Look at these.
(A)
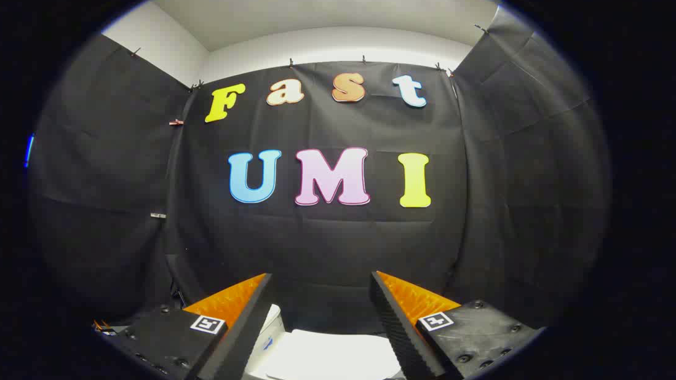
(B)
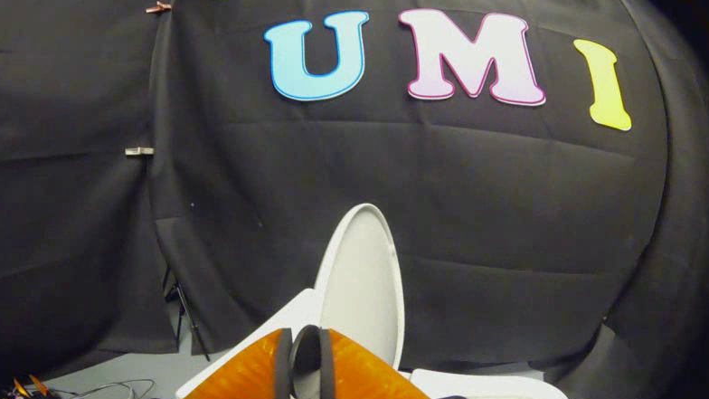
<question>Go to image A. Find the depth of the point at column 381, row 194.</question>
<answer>97.6 cm</answer>
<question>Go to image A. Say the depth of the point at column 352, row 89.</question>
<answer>117.9 cm</answer>
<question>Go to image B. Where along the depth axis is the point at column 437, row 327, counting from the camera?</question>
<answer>79.3 cm</answer>
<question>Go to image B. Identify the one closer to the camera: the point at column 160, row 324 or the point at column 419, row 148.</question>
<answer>the point at column 419, row 148</answer>
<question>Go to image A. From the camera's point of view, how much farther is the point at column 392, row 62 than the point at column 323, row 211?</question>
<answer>30.1 cm</answer>
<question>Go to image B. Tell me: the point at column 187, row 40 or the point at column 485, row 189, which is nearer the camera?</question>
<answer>the point at column 485, row 189</answer>
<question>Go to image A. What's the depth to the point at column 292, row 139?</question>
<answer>106.5 cm</answer>
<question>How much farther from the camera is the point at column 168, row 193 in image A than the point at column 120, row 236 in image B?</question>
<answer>16.2 cm</answer>
